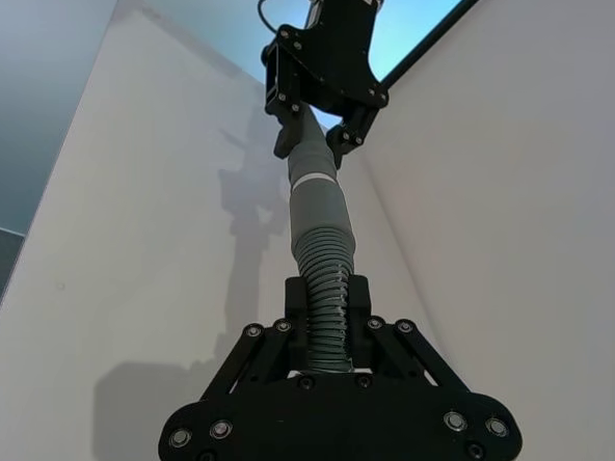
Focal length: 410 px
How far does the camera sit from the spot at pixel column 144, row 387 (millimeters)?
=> Roughly 253 millimeters
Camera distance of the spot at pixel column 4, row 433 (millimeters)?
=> Roughly 187 millimeters
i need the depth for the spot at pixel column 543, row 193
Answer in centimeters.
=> Roughly 58.4 centimeters
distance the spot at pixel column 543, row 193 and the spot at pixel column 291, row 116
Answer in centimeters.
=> Roughly 48.5 centimeters
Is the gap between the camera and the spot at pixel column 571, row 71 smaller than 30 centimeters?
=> No
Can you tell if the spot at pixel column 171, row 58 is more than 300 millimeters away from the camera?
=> Yes
